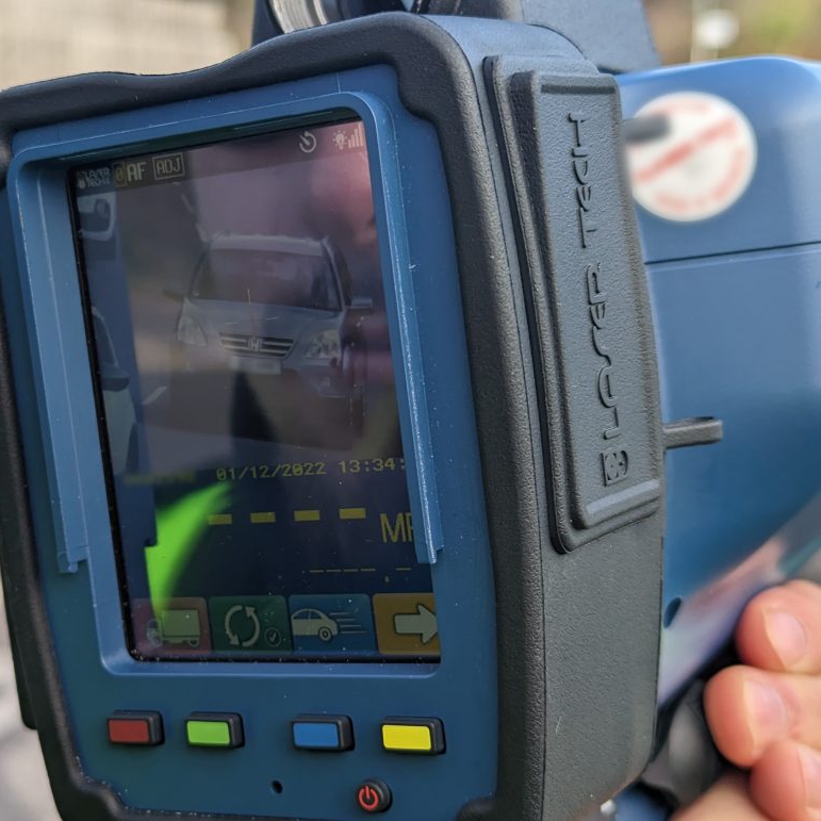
The distance from the camera to the screen bezel is 46 cm.
Measured point to point, the screen bezel at column 99, row 400 and the spot at column 691, row 325 are 12 cm apart.
The red ring on sticker at column 693, row 157 and the spot at column 673, row 671 sit about 10 cm from each other.
